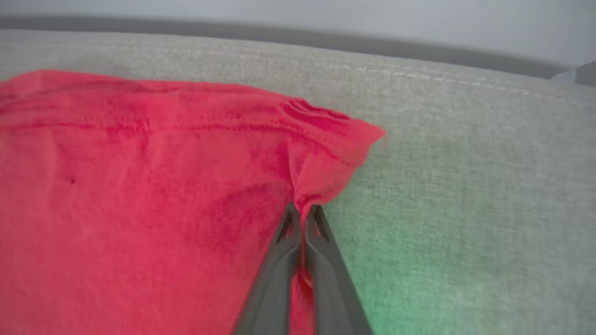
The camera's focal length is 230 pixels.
[request] From the camera, how far is pixel 550,168?
[reply] Estimated at 121 millimetres.
[request] quick q: pixel 501,146 under 70 millimetres from the cam?
[reply] no
[request] Less than 300 millimetres between the lens and pixel 453,139?
[reply] yes
[request] Tell me the distance between the camera and pixel 381,301.
[reply] I'd estimate 110 millimetres.
[request] what depth is pixel 409,140 at
[reply] I'd estimate 127 millimetres.
[request] Estimate the true distance between pixel 550,168 and pixel 501,146.
[reply] It's about 37 millimetres.
[request] How far apart are pixel 453,139 and pixel 409,140 in real space, point to point?
[reply] About 23 millimetres, straight-line.
